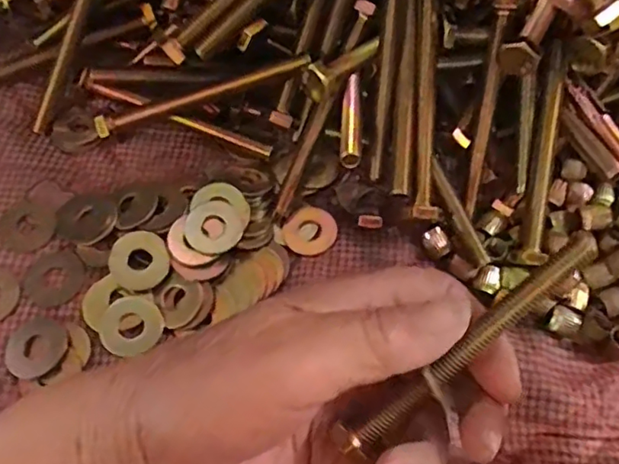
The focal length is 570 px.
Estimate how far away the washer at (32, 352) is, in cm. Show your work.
Edge pixels: (5, 349), (67, 349)
Actual span ≈ 2.5 cm
Span in pixels = 67 − 5 = 62 px
Depth = focal length × actual span / span in pixels = 570 × 2.5 / 62 = 23.0 cm
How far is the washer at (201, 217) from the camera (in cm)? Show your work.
Edge pixels: (184, 227), (244, 227)
Actual span ≈ 2.6 cm
Span in pixels = 244 − 184 = 60 px
Depth = focal length × actual span / span in pixels = 570 × 2.6 / 60 = 24.7 cm
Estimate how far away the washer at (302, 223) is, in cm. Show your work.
Edge pixels: (280, 231), (337, 231)
Actual span ≈ 2.6 cm
Span in pixels = 337 − 280 = 57 px
Depth = focal length × actual span / span in pixels = 570 × 2.6 / 57 = 26.0 cm
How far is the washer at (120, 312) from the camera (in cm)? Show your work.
Edge pixels: (98, 326), (164, 326)
Actual span ≈ 2.7 cm
Span in pixels = 164 − 98 = 66 px
Depth = focal length × actual span / span in pixels = 570 × 2.7 / 66 = 23.3 cm
